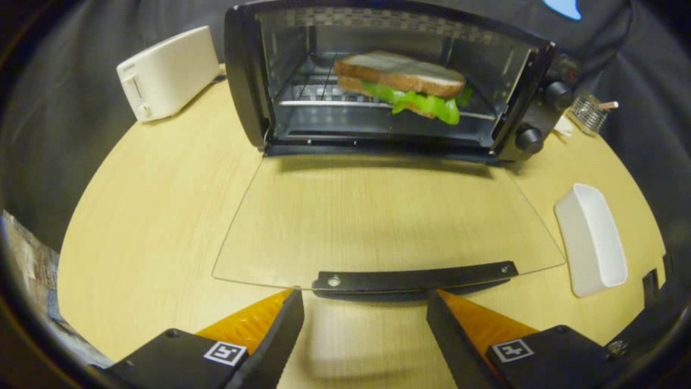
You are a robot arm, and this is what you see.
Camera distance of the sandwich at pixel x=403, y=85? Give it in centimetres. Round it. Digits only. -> 20
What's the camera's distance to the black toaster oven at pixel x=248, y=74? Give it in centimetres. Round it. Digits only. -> 18
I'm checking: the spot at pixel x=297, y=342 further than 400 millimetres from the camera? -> Nope
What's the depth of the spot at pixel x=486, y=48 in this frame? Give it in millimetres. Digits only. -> 226
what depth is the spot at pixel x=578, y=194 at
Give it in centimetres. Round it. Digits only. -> 20
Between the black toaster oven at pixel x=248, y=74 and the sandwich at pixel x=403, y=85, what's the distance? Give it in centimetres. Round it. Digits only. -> 14
